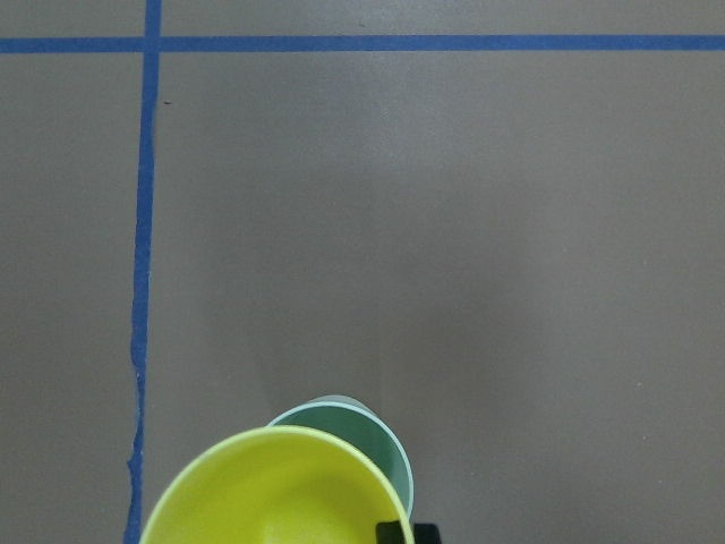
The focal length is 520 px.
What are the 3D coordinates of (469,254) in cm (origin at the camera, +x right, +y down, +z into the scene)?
(6.6, -1.0, 32.3)

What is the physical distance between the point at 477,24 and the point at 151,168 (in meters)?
0.225

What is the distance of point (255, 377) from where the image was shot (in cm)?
31.6

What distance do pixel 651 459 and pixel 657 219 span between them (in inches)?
5.79

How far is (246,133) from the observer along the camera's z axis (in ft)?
1.073

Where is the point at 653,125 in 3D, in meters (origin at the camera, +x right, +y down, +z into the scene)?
(0.184, -0.092, 0.330)

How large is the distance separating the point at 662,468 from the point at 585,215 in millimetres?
160

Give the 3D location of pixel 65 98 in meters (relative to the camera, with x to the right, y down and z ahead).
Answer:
(-0.187, -0.108, 0.328)

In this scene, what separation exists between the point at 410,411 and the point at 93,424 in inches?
7.51

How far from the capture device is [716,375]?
319 mm

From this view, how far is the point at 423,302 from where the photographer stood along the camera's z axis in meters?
0.320

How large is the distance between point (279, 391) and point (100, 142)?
191 mm

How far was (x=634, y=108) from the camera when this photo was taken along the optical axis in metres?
0.330

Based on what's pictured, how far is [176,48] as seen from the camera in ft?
1.086

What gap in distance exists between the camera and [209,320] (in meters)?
0.318

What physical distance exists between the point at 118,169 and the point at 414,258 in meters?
0.192

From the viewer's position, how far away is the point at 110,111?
0.328m

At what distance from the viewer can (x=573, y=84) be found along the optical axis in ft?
1.087
